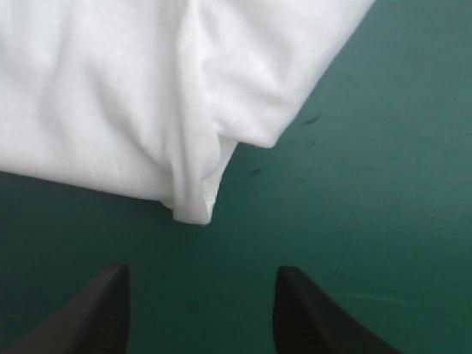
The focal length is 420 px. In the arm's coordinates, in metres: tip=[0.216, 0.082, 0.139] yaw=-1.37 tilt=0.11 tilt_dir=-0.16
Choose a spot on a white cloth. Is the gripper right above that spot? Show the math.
White cloth: at (124, 97)
Where the gripper would land: (196, 229)
Gap right in the image ≈ -0.029 m
Gap up in the image ≈ 0.052 m
Image right, in the arm's axes = (cos(yaw), sin(yaw)) = (cos(-1.37), sin(-1.37)) = (0.199, -0.980)
Image up, in the arm's axes = (-sin(yaw), cos(yaw)) = (0.980, 0.199)
Move = gap right · image right + gap up · image up = -0.029 · (0.199, -0.980) + 0.052 · (0.980, 0.199) = (0.045, 0.039) m
Goal = tip + move = (0.216, 0.082) + (0.045, 0.039) = (0.261, 0.121) m
Distance to move = √(0.045² + 0.039²) = 0.060 m
Lined up (within 0.02 m)? 0.060 ≥ 0.02, so no
